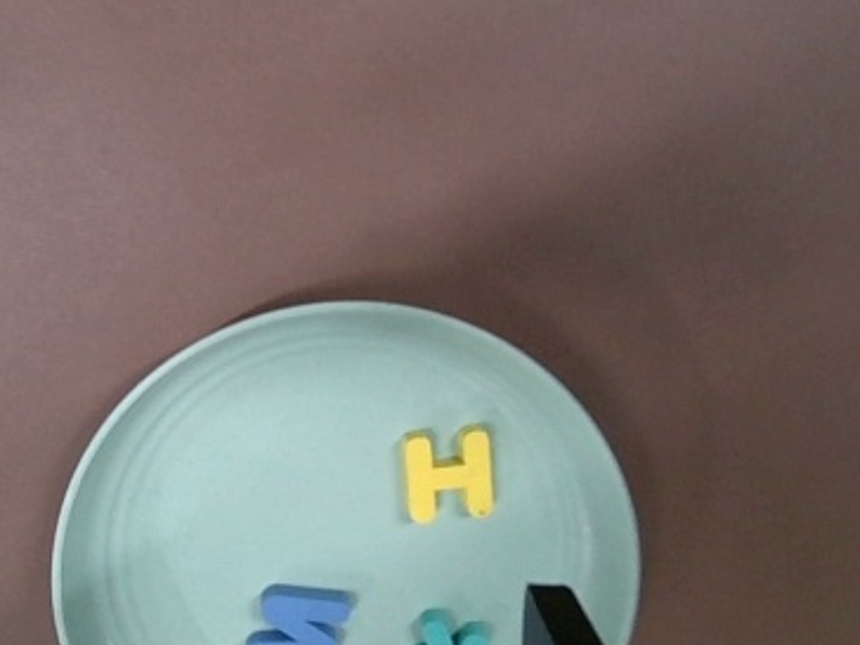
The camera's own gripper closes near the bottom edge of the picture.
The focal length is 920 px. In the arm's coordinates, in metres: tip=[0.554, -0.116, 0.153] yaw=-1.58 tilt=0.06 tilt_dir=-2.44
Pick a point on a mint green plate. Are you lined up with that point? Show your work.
Mint green plate: at (242, 473)
Where the gripper would land: (269, 400)
Offset right in the image ≈ -0.011 m
Offset up in the image ≈ -0.027 m
Image right, in the arm's axes = (cos(yaw), sin(yaw)) = (cos(-1.58), sin(-1.58)) = (-0.009, -1.000)
Image up, in the arm's axes = (-sin(yaw), cos(yaw)) = (1.000, -0.009)
Move = offset right · image right + offset up · image up = -0.011 · (-0.009, -1.000) + (-0.027) · (1.000, -0.009) = (-0.027, 0.011) m
Target = tip + move = (0.554, -0.116) + (-0.027, 0.011) = (0.527, -0.105) m
Distance to move = √((-0.027)² + 0.011²) = 0.029 m
Lined up (within 0.02 m)? 0.029 ≥ 0.02, so no
